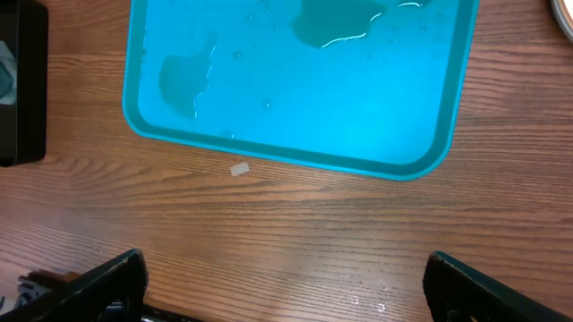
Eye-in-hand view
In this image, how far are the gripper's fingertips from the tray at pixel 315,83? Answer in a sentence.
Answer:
The tray at pixel 315,83 is located 27.2 centimetres from the end effector's fingertips.
